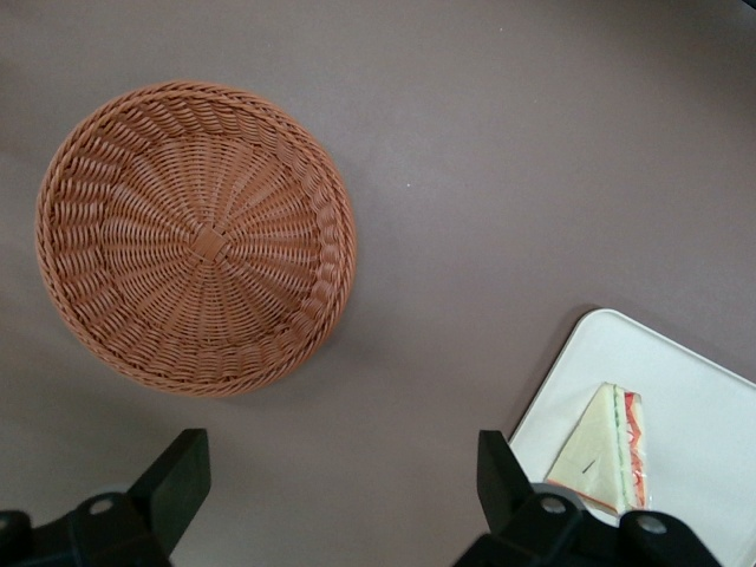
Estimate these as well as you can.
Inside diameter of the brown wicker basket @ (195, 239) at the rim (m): 0.272
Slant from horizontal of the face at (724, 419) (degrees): 0
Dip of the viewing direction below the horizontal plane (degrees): 80
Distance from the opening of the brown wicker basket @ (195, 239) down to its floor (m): 0.043
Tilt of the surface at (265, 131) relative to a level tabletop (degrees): 62
